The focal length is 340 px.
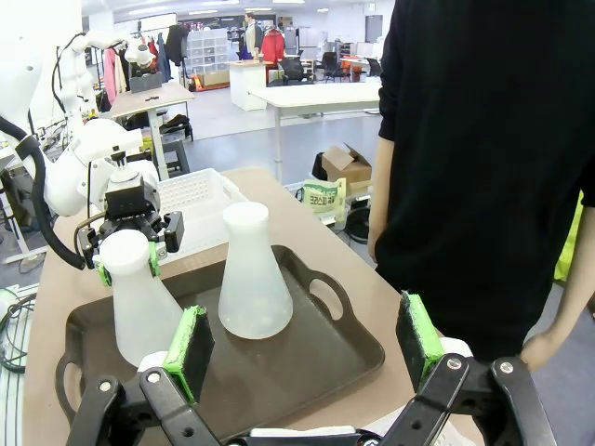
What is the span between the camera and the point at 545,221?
0.343 metres

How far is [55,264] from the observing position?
1.858 ft

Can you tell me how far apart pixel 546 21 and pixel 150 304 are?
0.541 metres

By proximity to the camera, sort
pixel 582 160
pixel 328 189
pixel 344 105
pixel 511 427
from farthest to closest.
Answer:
pixel 328 189 → pixel 344 105 → pixel 582 160 → pixel 511 427

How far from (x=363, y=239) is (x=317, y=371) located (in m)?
1.737

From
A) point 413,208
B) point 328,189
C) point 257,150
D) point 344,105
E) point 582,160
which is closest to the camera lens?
point 582,160

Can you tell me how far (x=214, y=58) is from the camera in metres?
5.862

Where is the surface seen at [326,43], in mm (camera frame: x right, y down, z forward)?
(537, -3493, 5605)

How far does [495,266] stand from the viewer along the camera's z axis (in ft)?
1.321

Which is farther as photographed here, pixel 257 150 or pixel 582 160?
pixel 257 150

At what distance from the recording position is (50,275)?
1.759 ft

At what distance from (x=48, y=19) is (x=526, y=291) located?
4.436 metres

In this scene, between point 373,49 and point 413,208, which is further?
point 373,49

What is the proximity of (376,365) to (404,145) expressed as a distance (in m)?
0.317

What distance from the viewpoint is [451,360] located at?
0.092 metres

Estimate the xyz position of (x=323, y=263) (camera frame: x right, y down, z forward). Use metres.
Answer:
(0.044, 0.056, 0.571)

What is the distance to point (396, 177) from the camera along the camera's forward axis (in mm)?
521

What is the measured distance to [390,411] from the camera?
0.339 m

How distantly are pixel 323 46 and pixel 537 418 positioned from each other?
6643 mm

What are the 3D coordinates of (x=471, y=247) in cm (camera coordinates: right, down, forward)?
(23.7, 2.3, 41.8)

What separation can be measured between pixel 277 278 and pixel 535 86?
0.381m

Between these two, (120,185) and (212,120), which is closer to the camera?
(120,185)

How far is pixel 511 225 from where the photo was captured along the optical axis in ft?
1.204
